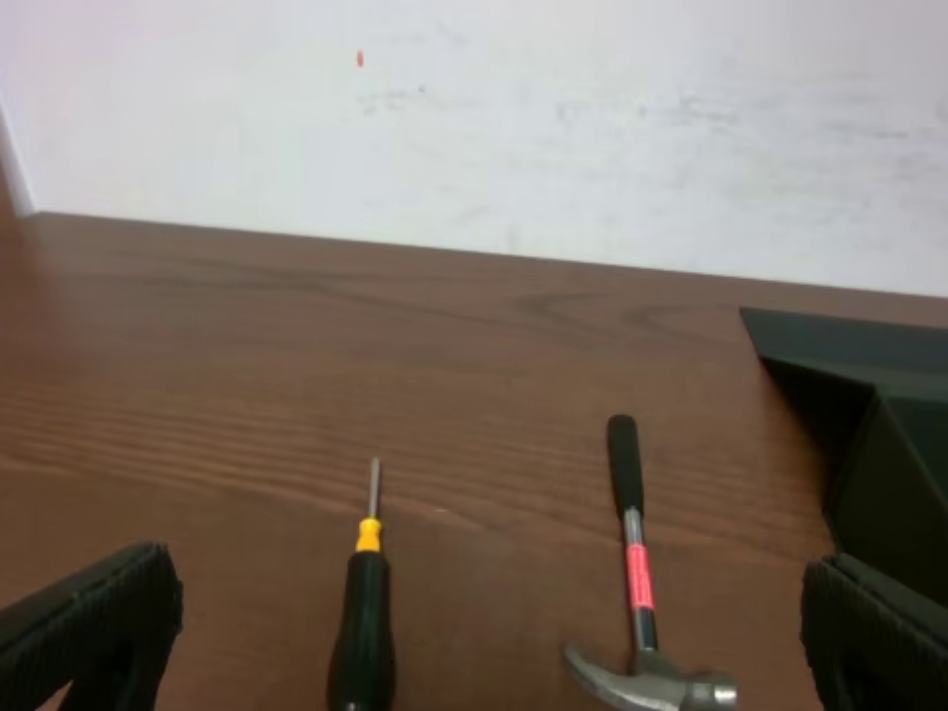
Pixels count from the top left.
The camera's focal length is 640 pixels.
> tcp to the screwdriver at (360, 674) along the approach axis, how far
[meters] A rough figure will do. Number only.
0.09
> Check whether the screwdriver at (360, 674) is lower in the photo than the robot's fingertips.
yes
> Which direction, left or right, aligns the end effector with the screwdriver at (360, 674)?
left
